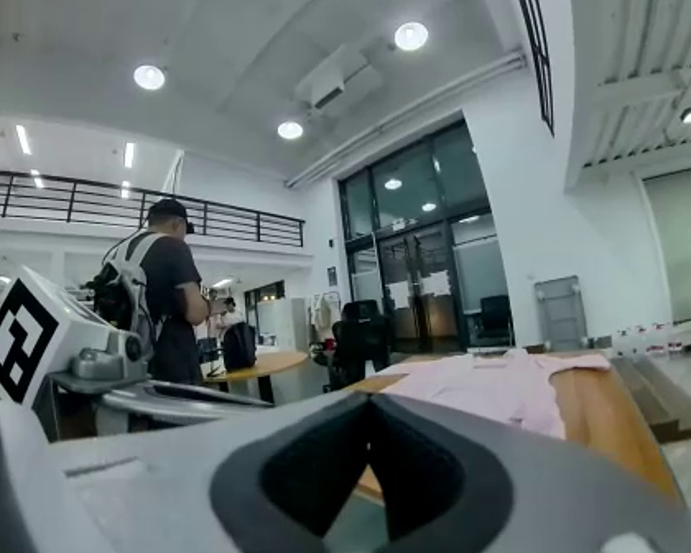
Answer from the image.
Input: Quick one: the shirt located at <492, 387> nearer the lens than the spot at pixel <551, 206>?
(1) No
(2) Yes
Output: (2)
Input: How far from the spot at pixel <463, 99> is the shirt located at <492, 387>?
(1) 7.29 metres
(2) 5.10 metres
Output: (2)
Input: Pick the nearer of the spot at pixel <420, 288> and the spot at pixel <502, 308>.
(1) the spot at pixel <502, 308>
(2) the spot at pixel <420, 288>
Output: (1)
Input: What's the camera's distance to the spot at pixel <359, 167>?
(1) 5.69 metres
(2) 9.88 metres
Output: (1)
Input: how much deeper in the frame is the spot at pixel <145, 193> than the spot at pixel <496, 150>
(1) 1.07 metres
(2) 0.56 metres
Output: (2)
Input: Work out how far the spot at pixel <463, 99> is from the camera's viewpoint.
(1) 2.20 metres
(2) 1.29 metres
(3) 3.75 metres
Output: (3)
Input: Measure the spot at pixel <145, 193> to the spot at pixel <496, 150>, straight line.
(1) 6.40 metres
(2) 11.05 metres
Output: (1)
